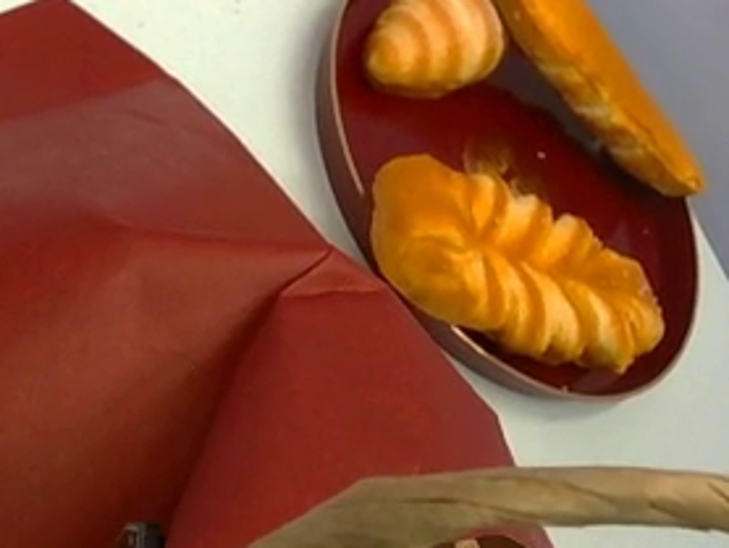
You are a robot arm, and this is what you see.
Between the spot at pixel column 625, row 412 and the spot at pixel column 444, row 315, the nearer to the camera turns out to be the spot at pixel column 444, row 315.
Between the spot at pixel column 662, row 161 and the spot at pixel column 166, row 405, the one that comes first in depth is the spot at pixel column 166, row 405.
For the spot at pixel column 43, row 315 versus the spot at pixel column 3, row 3, closer to the camera is the spot at pixel column 43, row 315.
From where the picture was taken, the spot at pixel column 287, row 87 is about 0.566 meters away.
The direct distance between the spot at pixel column 625, row 412 and the spot at pixel column 444, row 315 works out to 0.179 meters.
